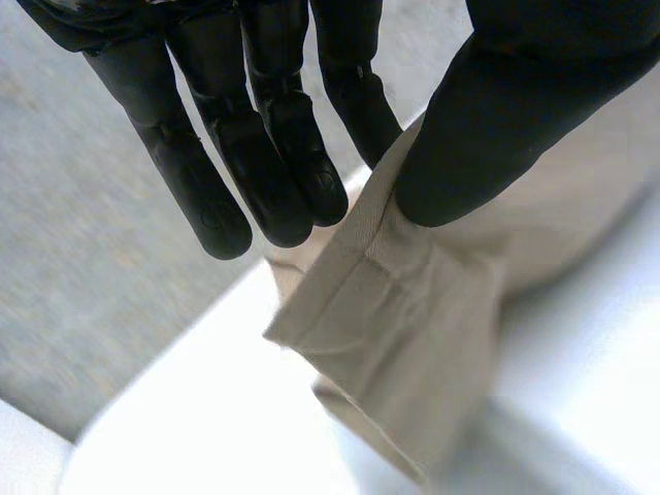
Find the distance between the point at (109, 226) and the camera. I'd say 598 mm.
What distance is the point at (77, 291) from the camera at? Close to 596 mm.
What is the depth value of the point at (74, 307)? Depth: 598 mm.
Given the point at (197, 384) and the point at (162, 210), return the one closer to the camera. The point at (197, 384) is nearer.
